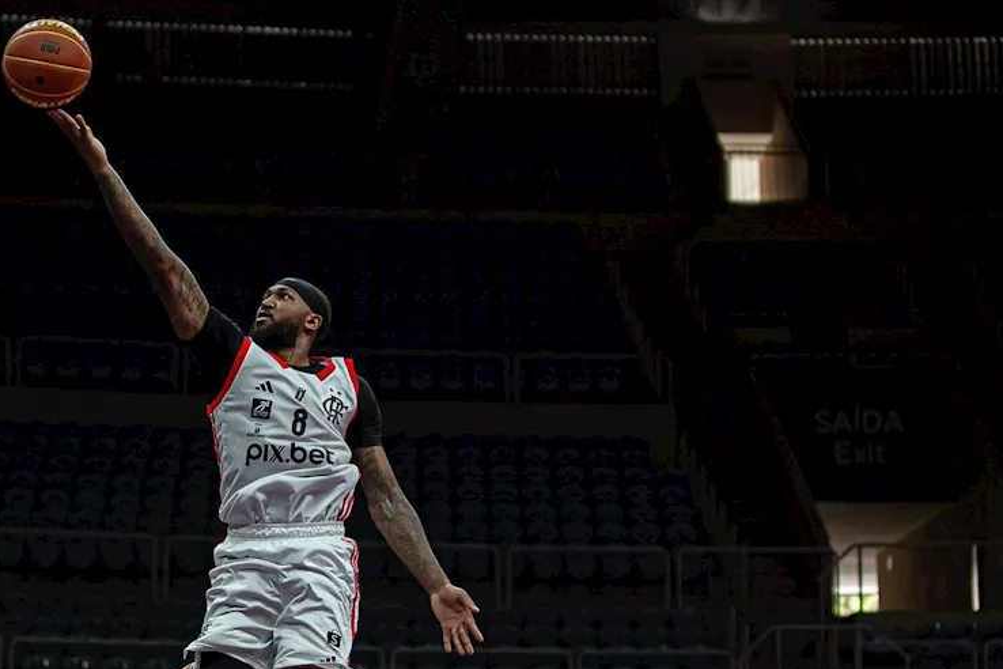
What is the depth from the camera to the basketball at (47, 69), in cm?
614.8
